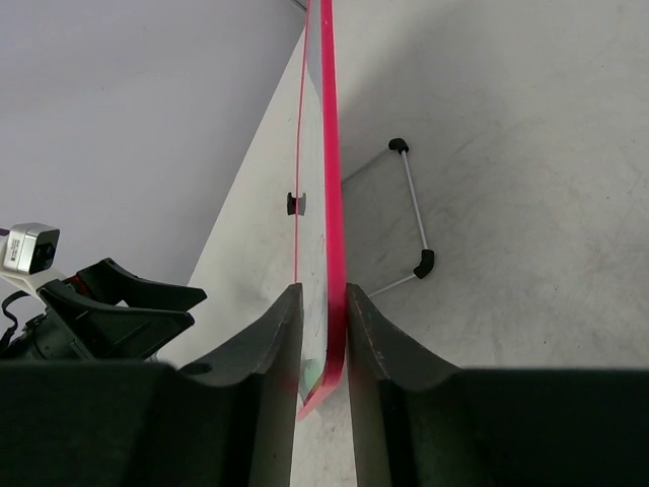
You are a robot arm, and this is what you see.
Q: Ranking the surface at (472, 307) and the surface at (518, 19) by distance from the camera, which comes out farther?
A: the surface at (518, 19)
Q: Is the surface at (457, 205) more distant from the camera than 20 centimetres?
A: yep
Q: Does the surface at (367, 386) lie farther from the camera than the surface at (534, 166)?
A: nope
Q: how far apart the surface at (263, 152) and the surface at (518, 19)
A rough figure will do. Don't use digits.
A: forty-three centimetres
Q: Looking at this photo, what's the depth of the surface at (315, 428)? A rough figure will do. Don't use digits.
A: thirty-eight centimetres
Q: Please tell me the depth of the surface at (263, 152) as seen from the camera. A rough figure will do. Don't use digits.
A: sixty-seven centimetres
